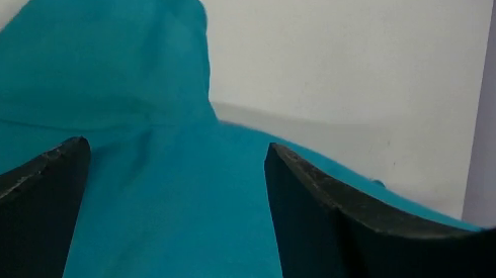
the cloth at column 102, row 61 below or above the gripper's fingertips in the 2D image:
Above.
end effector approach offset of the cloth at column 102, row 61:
10 cm.
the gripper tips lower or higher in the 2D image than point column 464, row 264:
Higher.
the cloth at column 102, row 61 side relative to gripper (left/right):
Left.
